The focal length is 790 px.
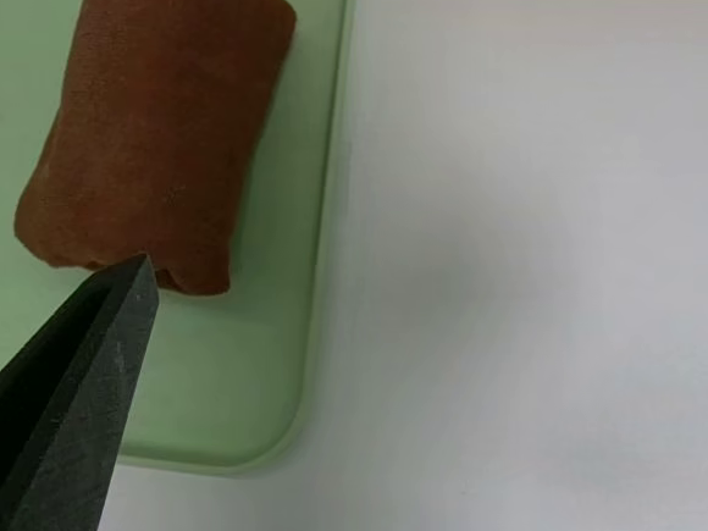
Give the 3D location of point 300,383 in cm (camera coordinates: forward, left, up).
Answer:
(31.9, 2.1, -4.8)

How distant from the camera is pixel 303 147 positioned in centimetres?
33.9

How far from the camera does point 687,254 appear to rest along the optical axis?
0.995ft

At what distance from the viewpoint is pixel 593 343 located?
0.303 metres

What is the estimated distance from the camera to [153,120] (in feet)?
0.938

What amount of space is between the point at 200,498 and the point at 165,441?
2.8 cm

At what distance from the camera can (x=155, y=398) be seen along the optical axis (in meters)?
0.329

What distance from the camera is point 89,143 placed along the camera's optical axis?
0.286m

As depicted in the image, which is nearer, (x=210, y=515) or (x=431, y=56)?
(x=210, y=515)

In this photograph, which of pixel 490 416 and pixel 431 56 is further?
pixel 431 56

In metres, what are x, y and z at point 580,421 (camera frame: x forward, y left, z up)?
(0.297, -0.087, -0.060)

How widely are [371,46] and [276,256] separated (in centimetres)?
9.9

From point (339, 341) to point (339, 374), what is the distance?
0.044ft

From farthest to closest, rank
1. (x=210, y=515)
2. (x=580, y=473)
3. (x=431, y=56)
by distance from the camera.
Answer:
1. (x=431, y=56)
2. (x=210, y=515)
3. (x=580, y=473)

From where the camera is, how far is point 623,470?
29.1 cm

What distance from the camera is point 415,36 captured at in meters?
0.342

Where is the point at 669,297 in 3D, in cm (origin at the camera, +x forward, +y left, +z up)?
(30.1, -12.2, -1.2)

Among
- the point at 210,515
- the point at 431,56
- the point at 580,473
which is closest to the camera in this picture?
the point at 580,473

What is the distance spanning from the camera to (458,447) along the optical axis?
0.996ft

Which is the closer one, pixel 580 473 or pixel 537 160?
pixel 580 473

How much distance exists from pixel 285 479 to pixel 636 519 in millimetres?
136

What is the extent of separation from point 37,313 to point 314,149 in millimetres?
138

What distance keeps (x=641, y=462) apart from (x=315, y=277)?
0.481 ft
